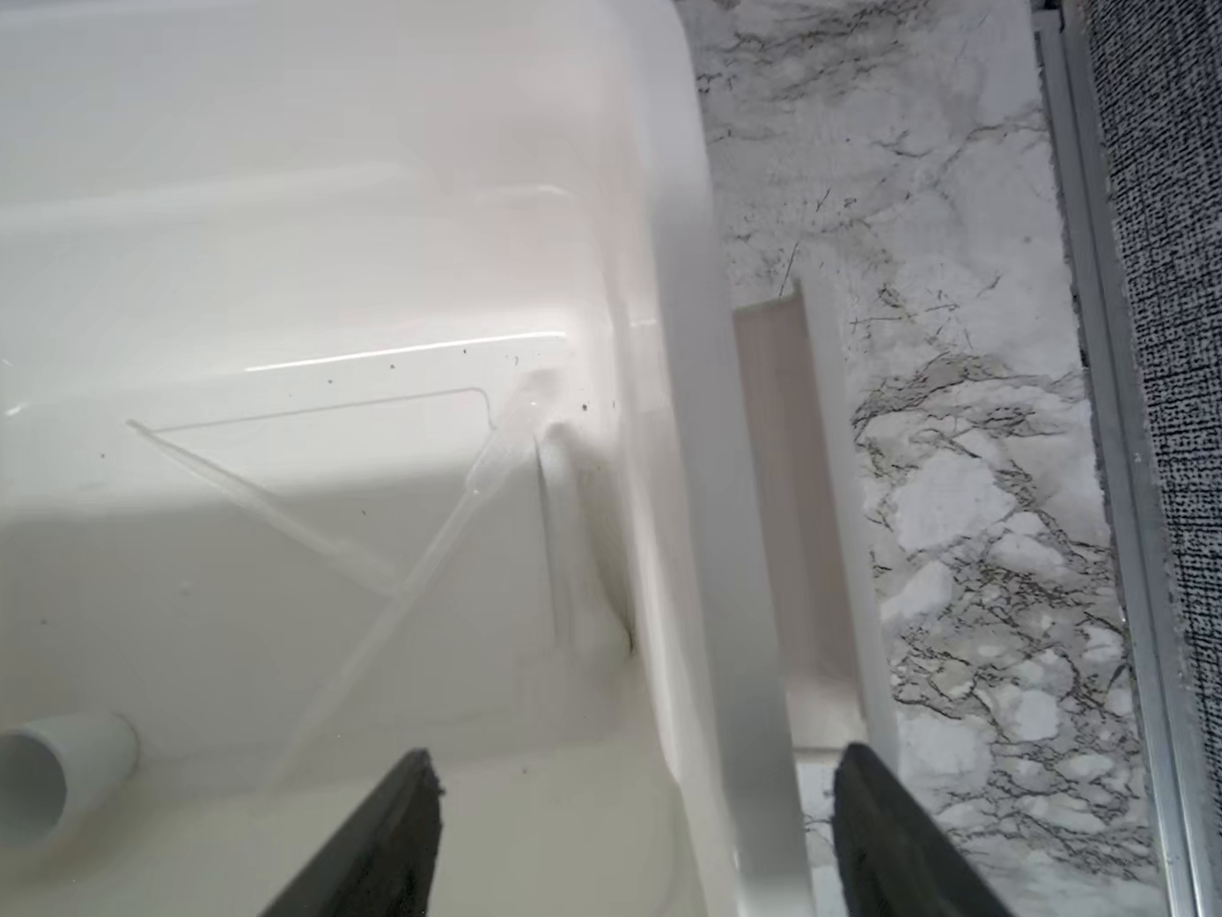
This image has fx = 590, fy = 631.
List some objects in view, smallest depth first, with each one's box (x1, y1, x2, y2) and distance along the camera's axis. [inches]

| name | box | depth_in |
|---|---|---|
| white plastic stick | [127, 420, 401, 595] | 10.6 |
| white plastic stick | [257, 373, 556, 802] | 10.8 |

